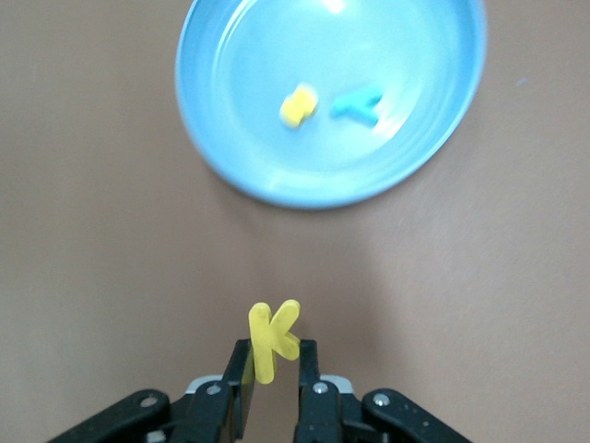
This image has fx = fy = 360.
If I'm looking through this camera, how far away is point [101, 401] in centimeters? 27.0 centimeters
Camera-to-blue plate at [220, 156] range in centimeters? 24.0 centimeters
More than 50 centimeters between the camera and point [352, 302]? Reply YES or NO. NO
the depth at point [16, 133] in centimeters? 30.0 centimeters
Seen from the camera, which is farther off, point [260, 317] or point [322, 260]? point [322, 260]
